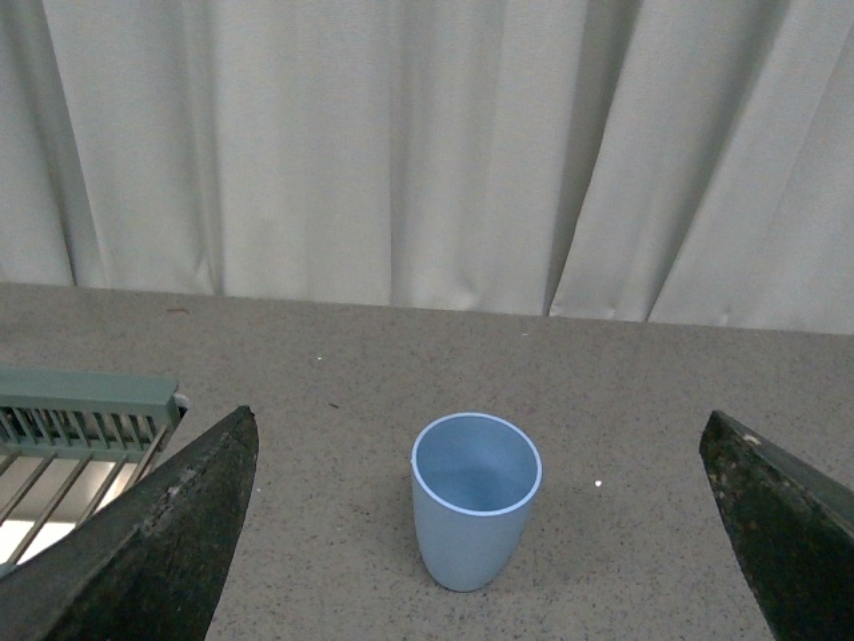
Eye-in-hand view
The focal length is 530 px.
Up or down in my own frame, to aim at the blue cup at <475, 464>? Tell me briefly.
Answer:
Down, in the camera frame.
What forward distance along the tool axis separates the fingertips from the blue cup at <475, 464>? Round it. Tell me briefly.
Answer:
20cm from the fingertips.
